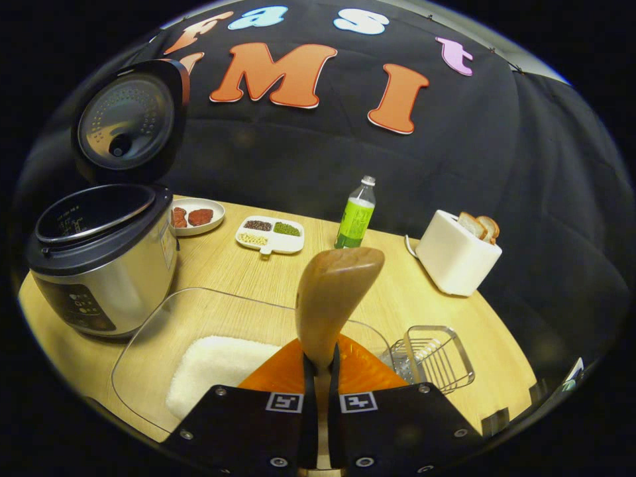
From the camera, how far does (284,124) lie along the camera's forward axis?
0.572 meters

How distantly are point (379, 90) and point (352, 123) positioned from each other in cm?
17.5

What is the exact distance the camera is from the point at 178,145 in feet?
1.922

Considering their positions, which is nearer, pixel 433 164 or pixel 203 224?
pixel 203 224

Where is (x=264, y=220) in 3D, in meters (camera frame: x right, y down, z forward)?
(-0.151, -0.058, 0.579)

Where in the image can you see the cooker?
(100,265)

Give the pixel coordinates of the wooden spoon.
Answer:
(335, 298)

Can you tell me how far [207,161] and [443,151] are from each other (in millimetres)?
834

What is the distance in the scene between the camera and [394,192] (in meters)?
0.686

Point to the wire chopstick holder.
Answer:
(431,355)

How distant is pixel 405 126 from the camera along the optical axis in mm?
568

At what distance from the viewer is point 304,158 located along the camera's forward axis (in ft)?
2.081

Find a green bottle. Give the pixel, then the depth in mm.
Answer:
(356, 215), 450 mm

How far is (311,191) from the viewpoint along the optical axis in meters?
0.691

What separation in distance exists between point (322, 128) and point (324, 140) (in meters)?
0.046

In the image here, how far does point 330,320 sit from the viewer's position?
0.257 ft

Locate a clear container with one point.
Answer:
(159, 318)

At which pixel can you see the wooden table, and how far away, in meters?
[398, 298], 0.384 meters

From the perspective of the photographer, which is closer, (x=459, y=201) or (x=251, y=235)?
(x=251, y=235)

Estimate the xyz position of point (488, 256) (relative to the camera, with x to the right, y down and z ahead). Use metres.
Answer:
(0.383, 0.044, 0.360)

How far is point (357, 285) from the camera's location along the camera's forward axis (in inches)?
2.70

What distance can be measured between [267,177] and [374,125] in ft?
1.319

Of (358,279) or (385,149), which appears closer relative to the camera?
(358,279)
